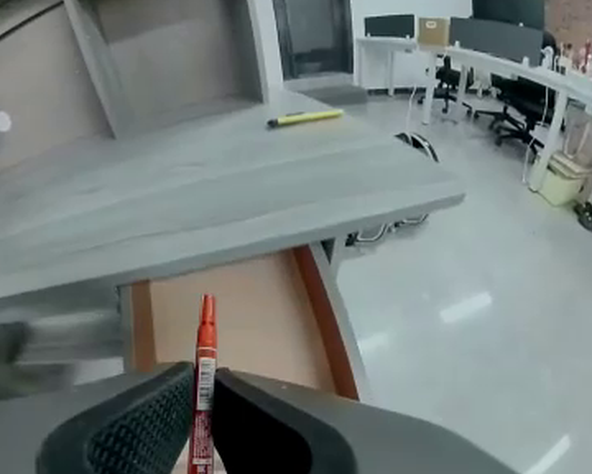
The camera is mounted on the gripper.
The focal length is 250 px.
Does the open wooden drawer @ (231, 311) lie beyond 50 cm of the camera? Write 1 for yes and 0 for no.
0
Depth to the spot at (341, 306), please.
The depth is 21 cm.
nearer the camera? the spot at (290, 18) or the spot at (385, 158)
The spot at (385, 158) is nearer the lens.
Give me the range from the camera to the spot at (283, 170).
Roughly 20 cm from the viewpoint.
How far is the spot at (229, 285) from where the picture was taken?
Its depth is about 26 cm.
